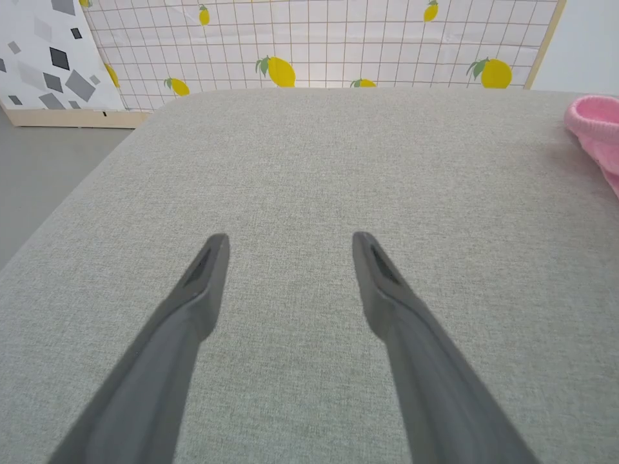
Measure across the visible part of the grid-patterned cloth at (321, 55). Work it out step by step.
Physical size ≈ 123.6 cm
Endpoints: (102, 55), (536, 55)
Apparent size = 536 - 102 = 434 px
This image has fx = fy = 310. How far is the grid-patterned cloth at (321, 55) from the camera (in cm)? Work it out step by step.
Distance = focal length * physical size / apparent size = 310 * 123.6 / 434 = 88.3 cm
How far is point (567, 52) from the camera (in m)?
0.896
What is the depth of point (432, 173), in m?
0.274
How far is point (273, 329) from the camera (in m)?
0.195
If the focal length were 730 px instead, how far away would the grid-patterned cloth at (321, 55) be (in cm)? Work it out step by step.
Distance = focal length * physical size / apparent size = 730 * 123.6 / 434 = 207.9 cm
